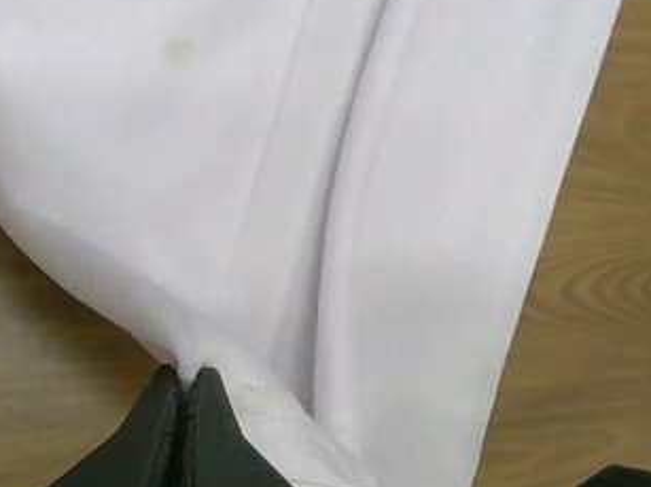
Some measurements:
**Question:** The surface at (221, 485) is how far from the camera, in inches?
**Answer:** 3.5 in

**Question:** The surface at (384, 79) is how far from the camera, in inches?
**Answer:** 10.5 in

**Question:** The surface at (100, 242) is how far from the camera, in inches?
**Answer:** 8.2 in

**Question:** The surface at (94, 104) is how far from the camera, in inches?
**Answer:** 8.1 in

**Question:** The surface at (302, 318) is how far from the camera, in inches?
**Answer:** 10.4 in

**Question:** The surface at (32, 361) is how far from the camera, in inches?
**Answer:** 8.3 in

